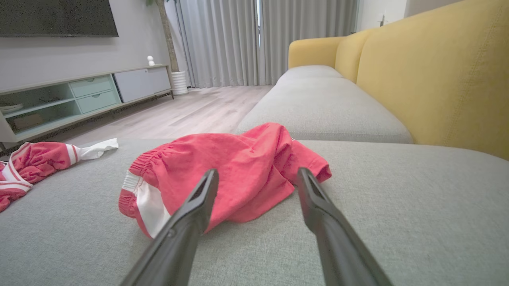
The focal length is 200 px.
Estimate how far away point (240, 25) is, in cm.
326.2
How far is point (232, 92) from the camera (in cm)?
313.7
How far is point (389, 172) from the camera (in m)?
0.298
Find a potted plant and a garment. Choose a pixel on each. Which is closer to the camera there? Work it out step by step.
Potted plant: pixel (179, 84), depth ≈ 316.4 cm
Garment: pixel (257, 158), depth ≈ 23.5 cm
Depths: 23.5 < 316.4
Closer: garment
